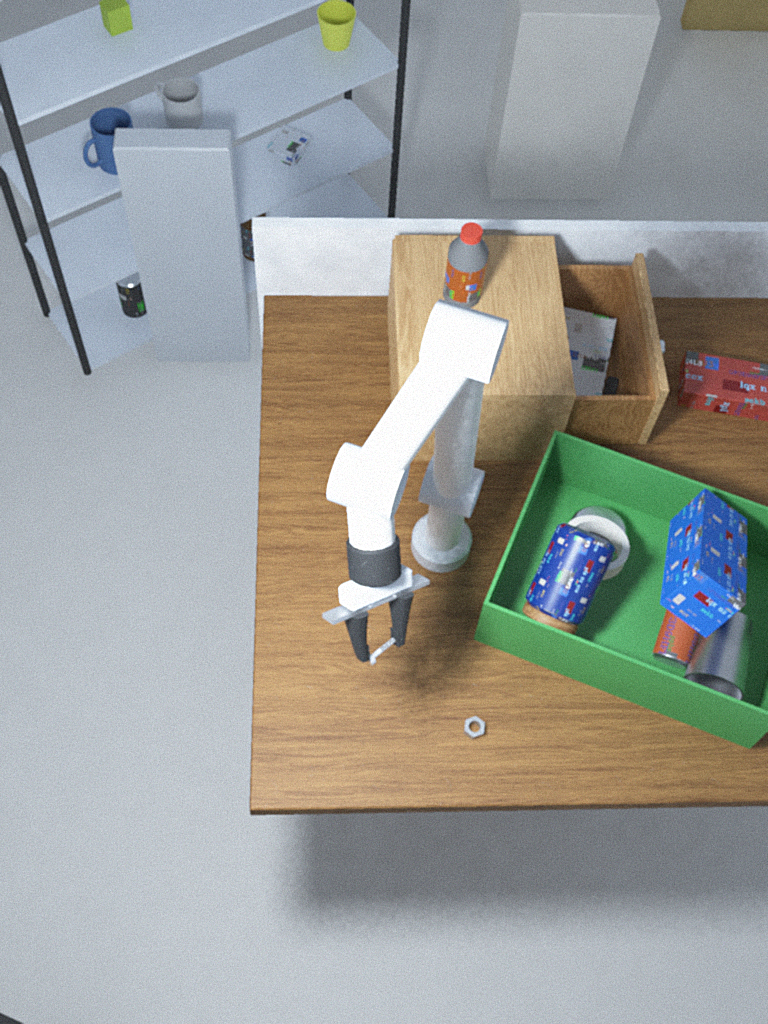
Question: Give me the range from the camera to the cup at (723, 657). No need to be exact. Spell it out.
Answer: One hundred fifty-two centimetres

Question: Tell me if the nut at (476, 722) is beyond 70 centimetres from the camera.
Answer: Yes

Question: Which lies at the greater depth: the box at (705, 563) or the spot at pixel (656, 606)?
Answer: The spot at pixel (656, 606)

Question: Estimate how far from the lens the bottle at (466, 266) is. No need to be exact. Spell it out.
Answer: One hundred sixty-two centimetres

